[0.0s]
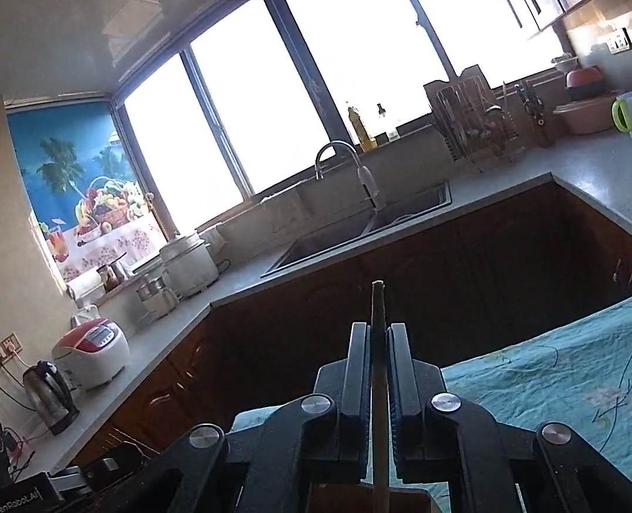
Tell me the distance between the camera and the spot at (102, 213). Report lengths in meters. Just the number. 1.90
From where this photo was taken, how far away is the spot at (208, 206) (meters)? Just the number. 2.23
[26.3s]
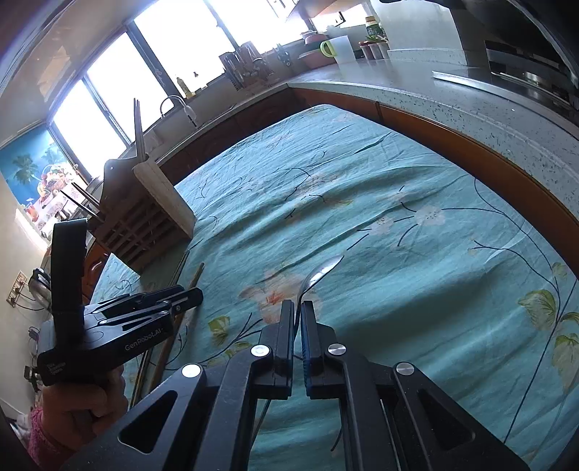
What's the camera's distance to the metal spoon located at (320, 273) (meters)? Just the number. 0.17
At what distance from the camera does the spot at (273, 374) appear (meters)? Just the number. 0.07
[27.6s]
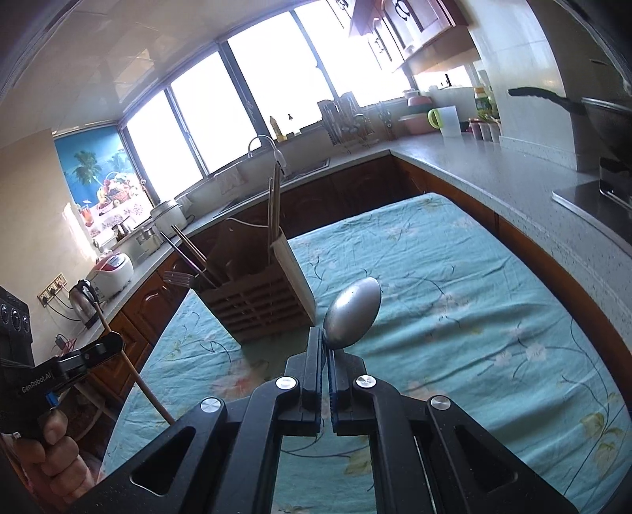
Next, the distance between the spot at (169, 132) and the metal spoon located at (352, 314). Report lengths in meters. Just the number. 2.51
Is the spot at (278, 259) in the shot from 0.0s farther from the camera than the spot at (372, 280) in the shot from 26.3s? yes
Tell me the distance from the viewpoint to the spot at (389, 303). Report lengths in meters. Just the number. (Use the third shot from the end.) 1.26
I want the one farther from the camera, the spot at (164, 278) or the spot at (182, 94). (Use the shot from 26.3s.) spot at (182, 94)
